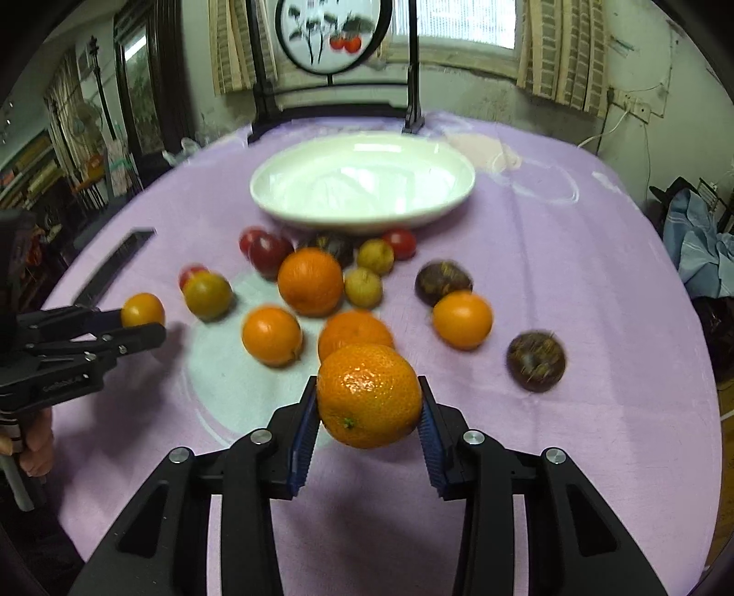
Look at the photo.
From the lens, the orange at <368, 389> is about 9.3 centimetres away.
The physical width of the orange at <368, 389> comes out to 3.8 centimetres.
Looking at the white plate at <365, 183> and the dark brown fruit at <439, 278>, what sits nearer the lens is the dark brown fruit.
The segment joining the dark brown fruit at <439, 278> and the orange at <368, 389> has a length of 12.3 centimetres.
